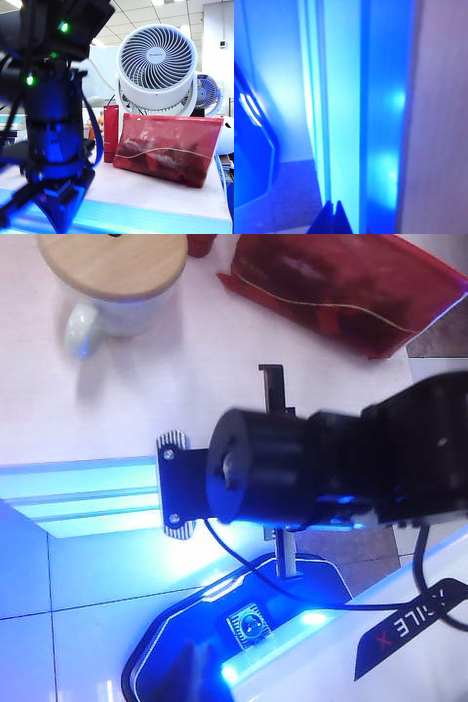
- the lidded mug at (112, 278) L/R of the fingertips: left
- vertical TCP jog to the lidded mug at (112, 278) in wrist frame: up 4.6 centimetres
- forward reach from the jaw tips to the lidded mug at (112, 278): 26.7 centimetres
